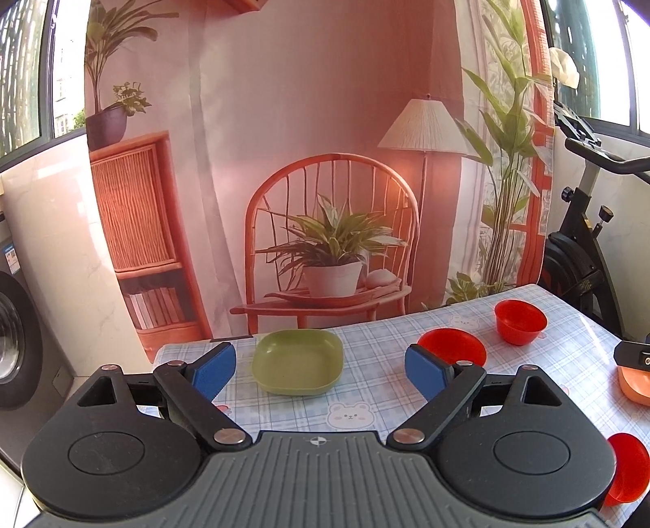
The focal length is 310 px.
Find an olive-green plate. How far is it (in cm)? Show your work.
Location: (292, 362)
Edge pixels: (252, 362), (343, 362)
Span in the image = 343 − 252 = 91 px
True span ≈ 13.8 cm
Distance from the camera = focal length × true span / span in the image = 310 × 13.8 / 91 = 47.0 cm
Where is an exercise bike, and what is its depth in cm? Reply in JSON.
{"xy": [574, 268], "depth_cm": 72.2}
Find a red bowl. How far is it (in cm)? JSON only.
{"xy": [527, 321], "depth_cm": 48.4}
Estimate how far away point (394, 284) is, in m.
0.735
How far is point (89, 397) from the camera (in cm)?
6.9
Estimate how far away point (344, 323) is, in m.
0.739
